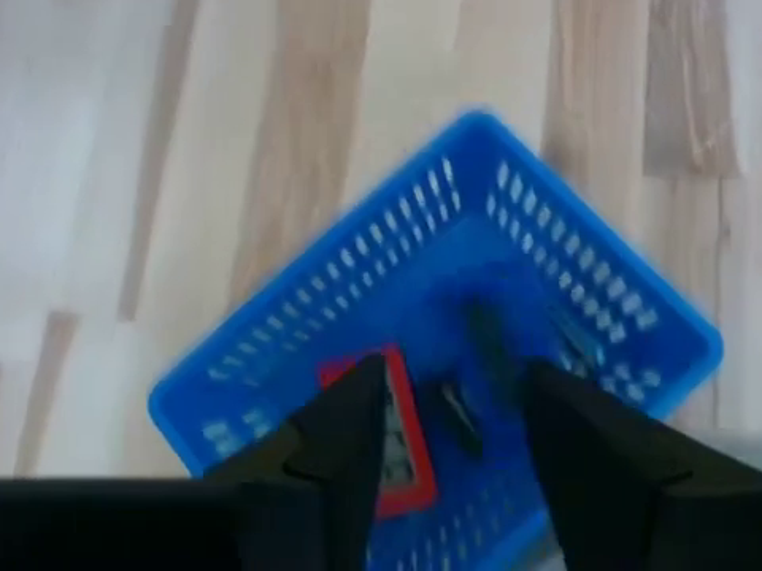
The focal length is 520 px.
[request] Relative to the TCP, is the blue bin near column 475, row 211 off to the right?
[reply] yes
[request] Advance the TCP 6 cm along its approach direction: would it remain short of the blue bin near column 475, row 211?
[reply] yes
